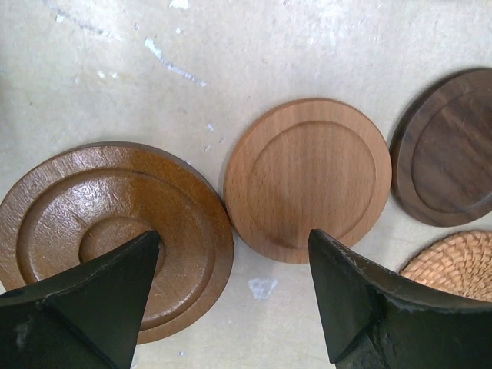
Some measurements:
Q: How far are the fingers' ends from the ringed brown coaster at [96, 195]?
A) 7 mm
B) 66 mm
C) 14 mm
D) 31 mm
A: B)
